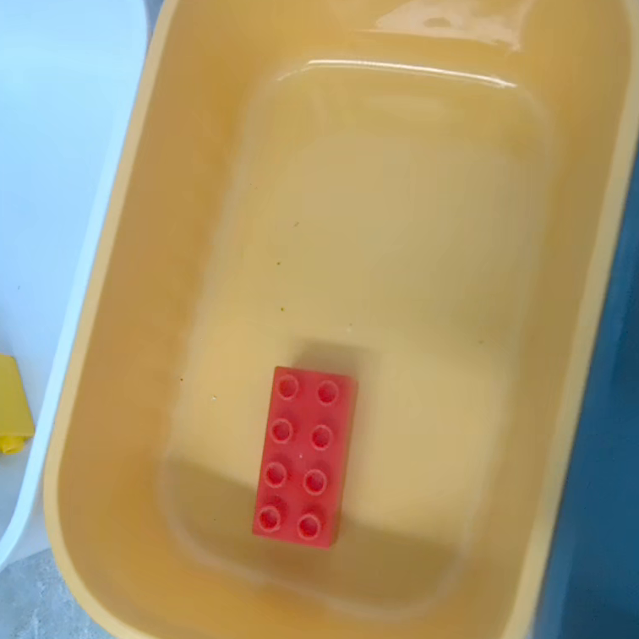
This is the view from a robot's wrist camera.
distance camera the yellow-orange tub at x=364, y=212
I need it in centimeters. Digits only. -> 24.6
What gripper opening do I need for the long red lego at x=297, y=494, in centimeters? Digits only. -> 3.3
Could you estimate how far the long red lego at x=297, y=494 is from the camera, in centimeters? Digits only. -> 22.2
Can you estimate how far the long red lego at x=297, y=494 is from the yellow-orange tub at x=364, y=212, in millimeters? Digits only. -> 116
